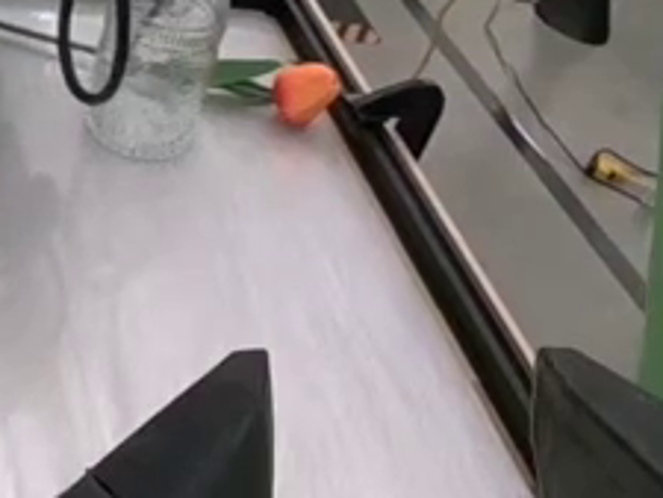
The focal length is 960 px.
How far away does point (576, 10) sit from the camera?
3110 millimetres

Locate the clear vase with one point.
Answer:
(154, 72)

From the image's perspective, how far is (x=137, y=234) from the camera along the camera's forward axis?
504 mm

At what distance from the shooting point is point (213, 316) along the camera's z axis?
47.9 cm

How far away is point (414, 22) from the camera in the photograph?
278.0 centimetres

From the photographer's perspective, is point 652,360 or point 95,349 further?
point 95,349

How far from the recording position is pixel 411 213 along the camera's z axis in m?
0.581

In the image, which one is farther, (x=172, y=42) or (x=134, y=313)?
(x=172, y=42)

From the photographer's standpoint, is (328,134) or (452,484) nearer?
(452,484)

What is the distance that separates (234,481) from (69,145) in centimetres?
49.2

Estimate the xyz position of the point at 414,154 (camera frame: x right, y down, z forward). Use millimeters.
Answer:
(58, -66, 669)

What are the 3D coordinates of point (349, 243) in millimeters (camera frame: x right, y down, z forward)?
(10, -4, 559)

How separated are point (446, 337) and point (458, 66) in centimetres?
223.4

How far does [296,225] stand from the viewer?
21.81 inches

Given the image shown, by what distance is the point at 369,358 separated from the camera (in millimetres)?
494

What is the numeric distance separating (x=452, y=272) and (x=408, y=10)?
2407 millimetres

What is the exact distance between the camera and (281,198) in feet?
1.866

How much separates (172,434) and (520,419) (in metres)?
0.424
